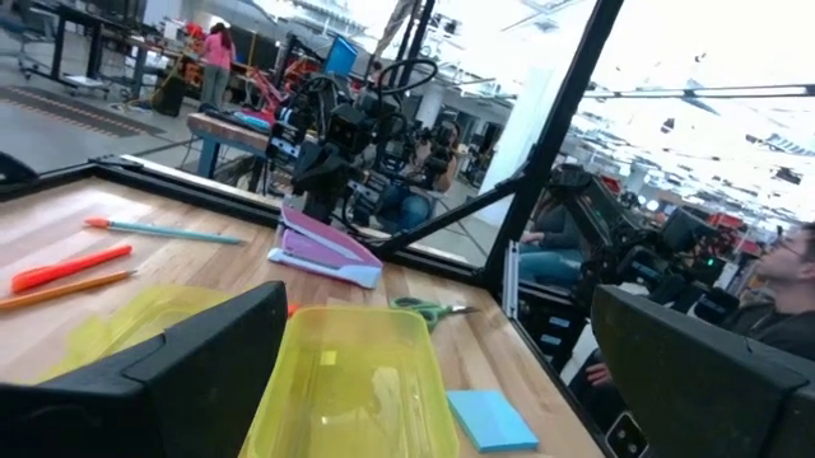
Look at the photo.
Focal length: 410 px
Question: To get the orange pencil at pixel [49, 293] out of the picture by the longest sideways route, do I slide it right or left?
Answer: right

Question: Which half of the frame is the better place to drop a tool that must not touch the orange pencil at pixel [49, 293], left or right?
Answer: right

